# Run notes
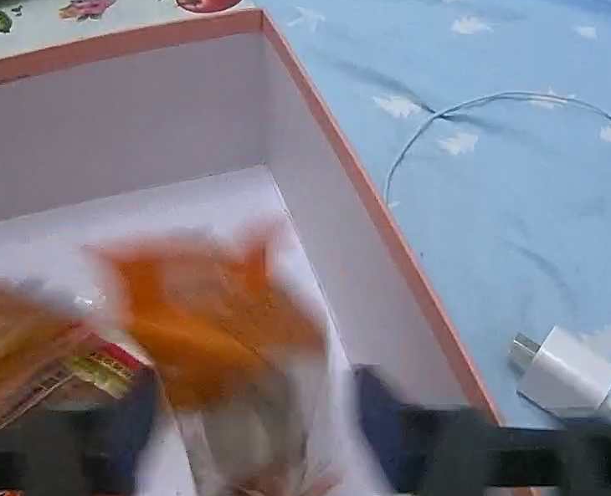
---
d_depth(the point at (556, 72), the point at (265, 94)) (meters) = 0.143
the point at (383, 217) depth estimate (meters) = 0.222
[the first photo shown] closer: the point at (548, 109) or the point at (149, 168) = point at (149, 168)
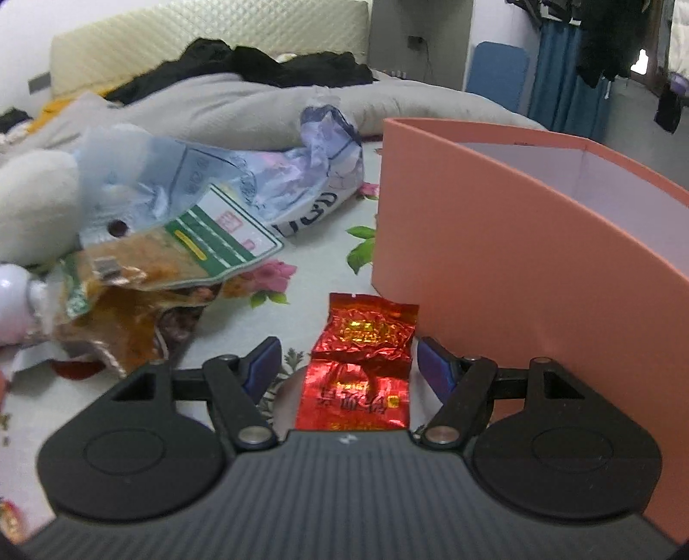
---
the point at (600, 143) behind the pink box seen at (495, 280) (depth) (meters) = 1.456
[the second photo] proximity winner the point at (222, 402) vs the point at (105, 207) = point at (222, 402)
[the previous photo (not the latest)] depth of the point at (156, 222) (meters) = 0.374
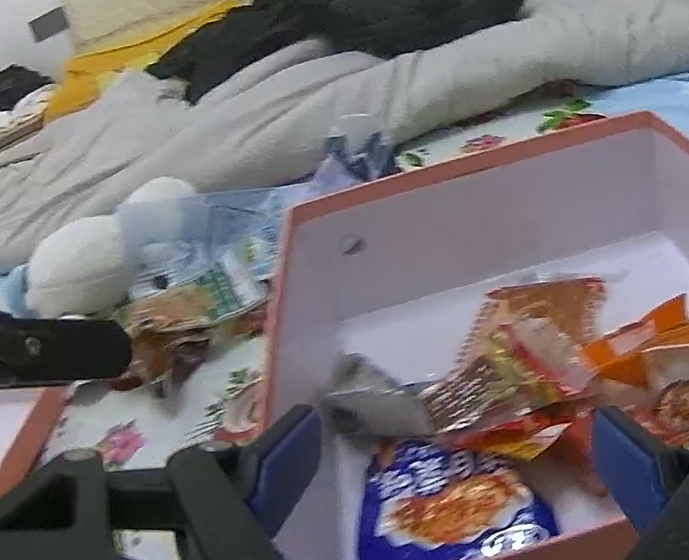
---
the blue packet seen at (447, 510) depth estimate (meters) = 0.332
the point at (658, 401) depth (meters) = 0.305
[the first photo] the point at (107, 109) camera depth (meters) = 0.341
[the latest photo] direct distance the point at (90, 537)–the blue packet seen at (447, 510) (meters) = 0.295
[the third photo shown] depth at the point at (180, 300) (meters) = 0.592
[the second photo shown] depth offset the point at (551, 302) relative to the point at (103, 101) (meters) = -0.481
